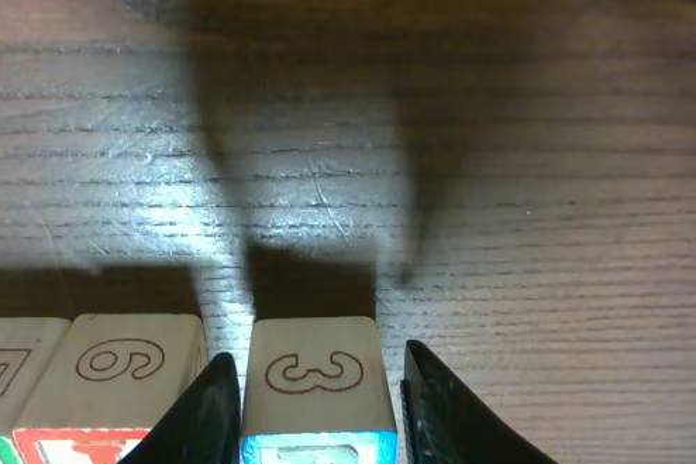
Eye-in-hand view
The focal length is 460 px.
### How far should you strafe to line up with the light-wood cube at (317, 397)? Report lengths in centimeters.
right 0.2

